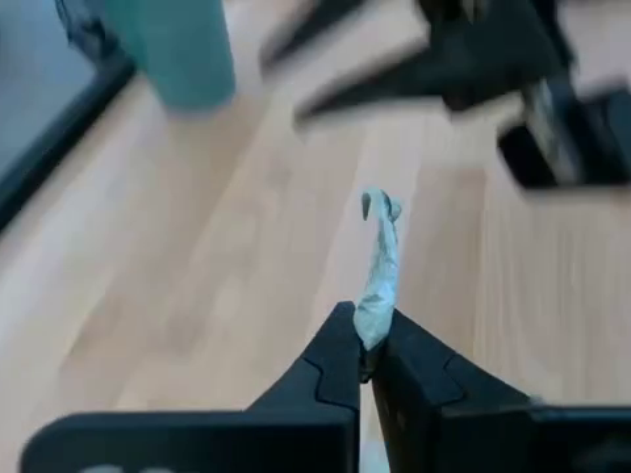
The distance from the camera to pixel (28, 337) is 26.5 cm.
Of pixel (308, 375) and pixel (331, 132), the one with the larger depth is pixel (331, 132).
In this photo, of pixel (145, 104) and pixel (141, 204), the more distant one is pixel (145, 104).
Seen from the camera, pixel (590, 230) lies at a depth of 26.3 cm.
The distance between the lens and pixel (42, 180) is 34.7 cm.
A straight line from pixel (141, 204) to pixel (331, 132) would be 15.9 cm long.
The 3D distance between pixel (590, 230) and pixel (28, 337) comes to 35.8 cm.
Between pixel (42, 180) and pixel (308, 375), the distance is 36.2 cm.
